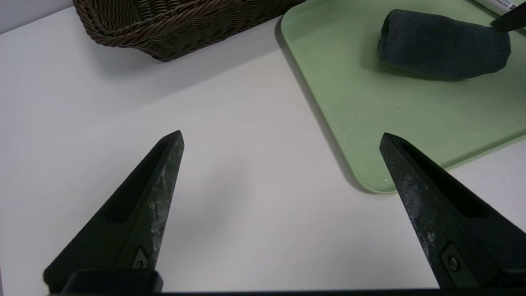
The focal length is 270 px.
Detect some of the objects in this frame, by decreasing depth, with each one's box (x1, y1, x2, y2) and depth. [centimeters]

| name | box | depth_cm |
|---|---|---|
| green tray | [281, 0, 526, 194] | 34.7 |
| dark gray towel | [378, 9, 511, 80] | 28.8 |
| brown wicker basket | [73, 0, 304, 61] | 26.6 |

